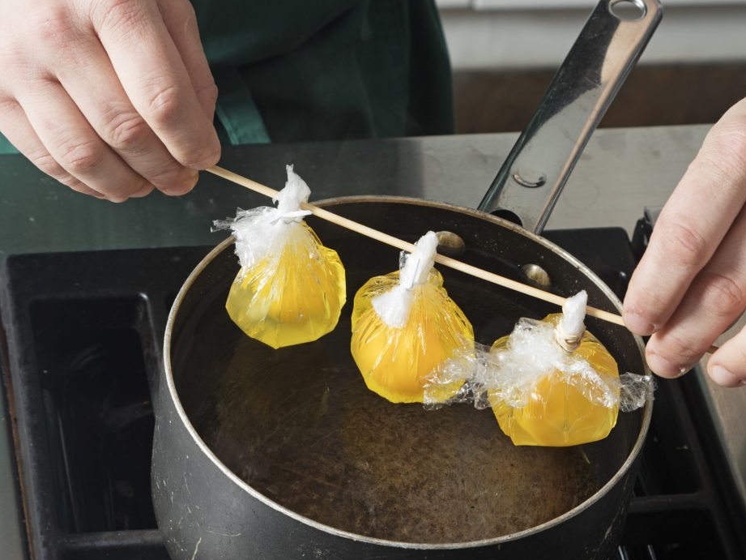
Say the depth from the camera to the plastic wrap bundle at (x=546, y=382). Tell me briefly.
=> Looks like 752 mm.
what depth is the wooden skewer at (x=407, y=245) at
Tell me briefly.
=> Roughly 771 mm from the viewpoint.
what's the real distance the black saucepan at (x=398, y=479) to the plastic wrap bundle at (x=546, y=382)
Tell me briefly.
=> Best guess: 69 mm.
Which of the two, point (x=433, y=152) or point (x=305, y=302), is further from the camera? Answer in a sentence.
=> That would be point (x=433, y=152).
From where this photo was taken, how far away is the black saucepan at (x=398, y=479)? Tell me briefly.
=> Around 778 mm.
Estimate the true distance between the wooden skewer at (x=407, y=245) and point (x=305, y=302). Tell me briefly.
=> About 43 mm.
